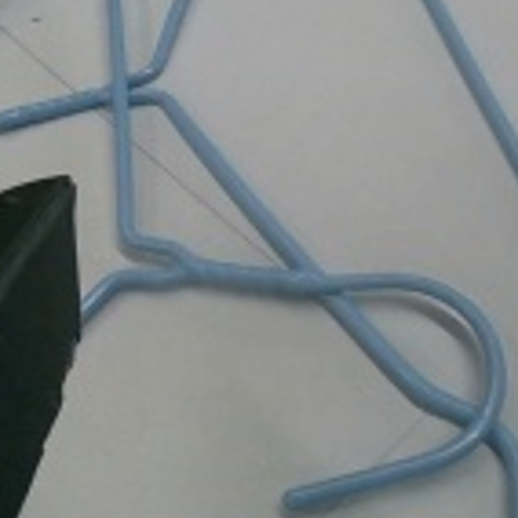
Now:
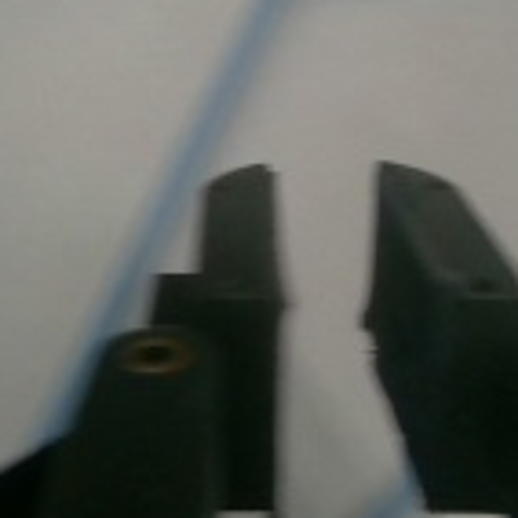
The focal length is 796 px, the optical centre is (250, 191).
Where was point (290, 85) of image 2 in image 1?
out of view
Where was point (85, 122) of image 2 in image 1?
out of view
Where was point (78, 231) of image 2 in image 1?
out of view
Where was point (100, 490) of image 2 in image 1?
on the gripper
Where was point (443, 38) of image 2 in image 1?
out of view
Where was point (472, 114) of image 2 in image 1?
out of view
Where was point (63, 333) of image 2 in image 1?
out of view
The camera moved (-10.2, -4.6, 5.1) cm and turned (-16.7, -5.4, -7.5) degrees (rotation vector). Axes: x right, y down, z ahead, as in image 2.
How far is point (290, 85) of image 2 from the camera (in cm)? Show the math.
Match in image 1: out of view, so can't triangulate
Depth ≈ 18.5 cm
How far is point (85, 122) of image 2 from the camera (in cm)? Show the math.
Match in image 1: out of view, so can't triangulate
Depth ≈ 18.9 cm
